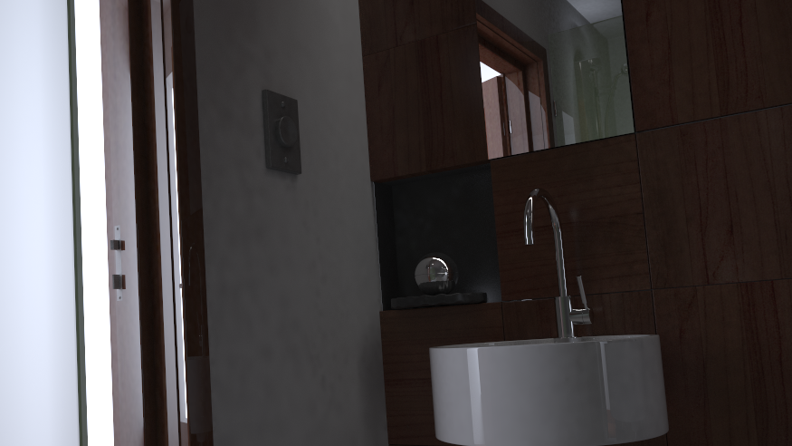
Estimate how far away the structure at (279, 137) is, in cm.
168.2
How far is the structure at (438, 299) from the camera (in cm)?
185.9
